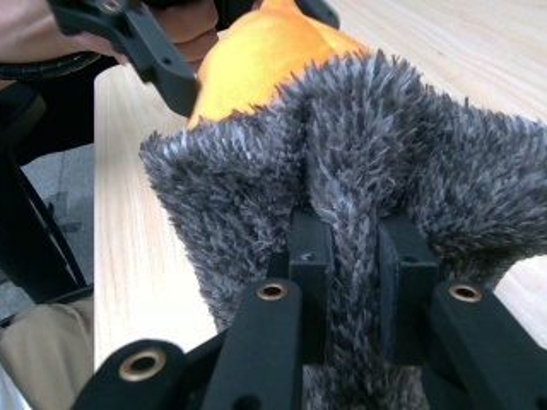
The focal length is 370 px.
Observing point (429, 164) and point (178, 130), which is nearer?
point (429, 164)

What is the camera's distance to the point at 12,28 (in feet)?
0.83

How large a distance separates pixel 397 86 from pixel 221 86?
0.07 m

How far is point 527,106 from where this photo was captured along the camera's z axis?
277 mm

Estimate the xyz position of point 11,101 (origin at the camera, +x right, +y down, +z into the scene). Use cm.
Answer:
(-22.8, -9.1, 34.7)

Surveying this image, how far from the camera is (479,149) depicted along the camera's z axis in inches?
3.30

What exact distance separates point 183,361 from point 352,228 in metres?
0.04

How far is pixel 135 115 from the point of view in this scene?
1.292 ft

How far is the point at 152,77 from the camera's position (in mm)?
155

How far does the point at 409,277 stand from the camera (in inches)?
2.77

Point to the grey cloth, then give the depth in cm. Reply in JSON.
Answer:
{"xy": [375, 161], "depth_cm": 8.2}

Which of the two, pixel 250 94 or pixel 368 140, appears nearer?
pixel 368 140

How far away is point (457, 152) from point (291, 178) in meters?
0.04

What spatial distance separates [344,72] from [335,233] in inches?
1.44

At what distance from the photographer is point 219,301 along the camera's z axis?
10.6 centimetres

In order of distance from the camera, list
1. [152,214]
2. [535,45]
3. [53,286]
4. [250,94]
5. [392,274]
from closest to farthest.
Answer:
[392,274], [250,94], [152,214], [535,45], [53,286]

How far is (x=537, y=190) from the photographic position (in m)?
0.08

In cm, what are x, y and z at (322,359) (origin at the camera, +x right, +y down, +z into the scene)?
(1.0, 3.3, 7.8)
